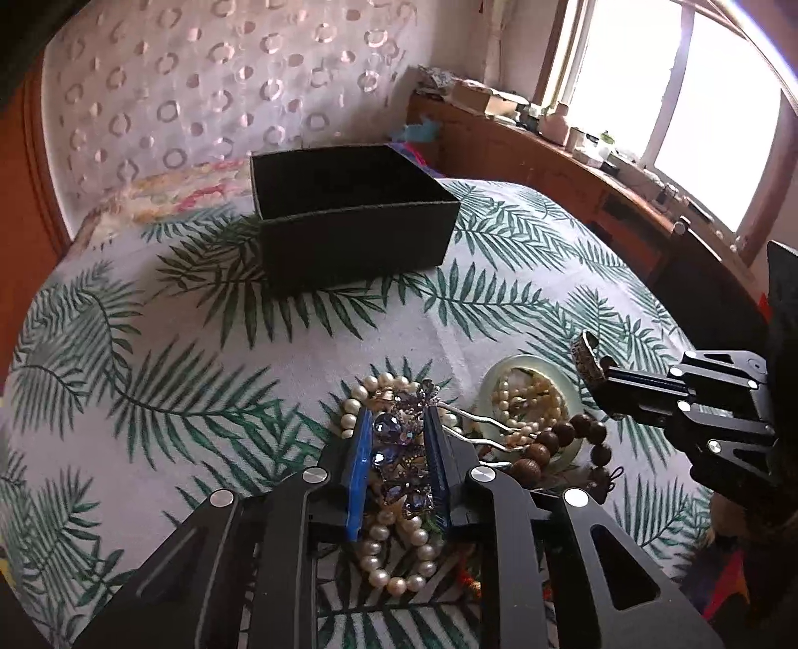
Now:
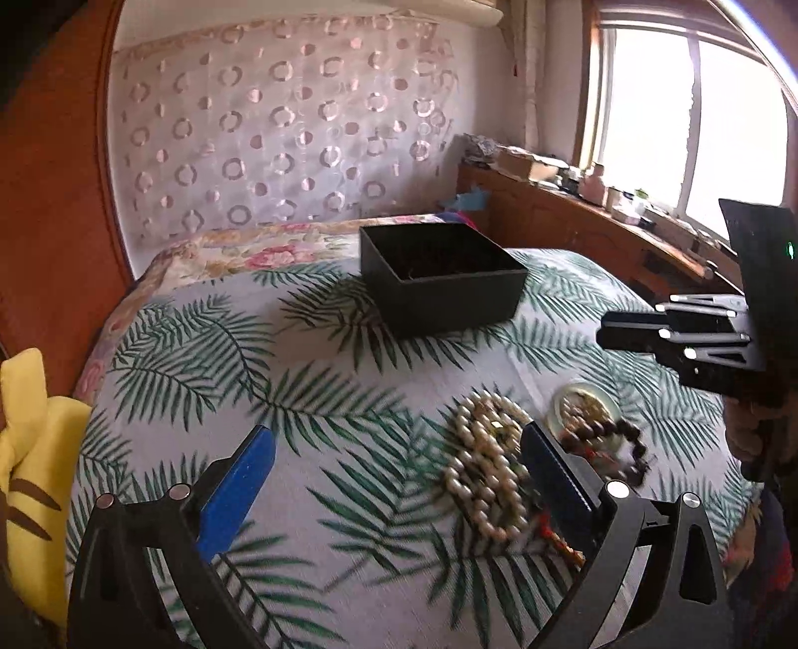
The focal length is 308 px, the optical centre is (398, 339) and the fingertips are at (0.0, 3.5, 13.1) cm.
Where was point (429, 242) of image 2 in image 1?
[328, 170]
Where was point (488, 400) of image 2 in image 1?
[388, 386]
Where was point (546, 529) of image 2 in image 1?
[464, 577]
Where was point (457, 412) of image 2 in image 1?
[345, 404]
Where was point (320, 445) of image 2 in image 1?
[175, 455]
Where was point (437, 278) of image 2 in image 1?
[319, 213]
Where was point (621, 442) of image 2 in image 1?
[580, 445]
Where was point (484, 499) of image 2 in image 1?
[375, 540]
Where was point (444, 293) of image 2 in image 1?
[330, 231]
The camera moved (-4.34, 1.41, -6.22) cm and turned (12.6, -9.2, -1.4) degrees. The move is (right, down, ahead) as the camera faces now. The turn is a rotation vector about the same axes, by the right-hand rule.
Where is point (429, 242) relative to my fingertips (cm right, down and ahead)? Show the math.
Match in image 1: (328, 170)
Lens distortion: too large to triangulate
Depth ≈ 33.5 cm
Right of the camera ≈ 3.4 cm
Down from the camera ≈ -10.9 cm
Offset = (right, down, depth) - fingertips = (3.4, -10.9, 33.5) - (0.0, 3.5, 13.1) = (3.4, -14.4, 20.4) cm
If I closed now, would that point be between the fingertips? no
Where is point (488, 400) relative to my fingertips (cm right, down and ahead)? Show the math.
Match in image 1: (388, 386)
Lens distortion: small
Corrected for the turn = (388, 386) rotated by (-12.6, 9.2, 1.4) degrees = (437, 460)
Parallax in y = 460 - 400 = 60 px
Pixels from centre = 460 - 339 = 121 px
Depth = (focal length * move down - pixels from centre * move ahead) / parallax = (308 * 1.41 - 121 * (-6.22)) / 60 = (434.28 - (-752.62)) / 60 = 1186.9 / 60 = 19.8 cm
Right of the camera ≈ 6.0 cm
Down from the camera ≈ 4.1 cm
Offset = (right, down, depth) - fingertips = (6.0, 4.1, 19.8) - (0.0, 3.5, 13.1) = (6.0, 0.6, 6.7) cm
If I closed now, would that point be between the fingertips? no
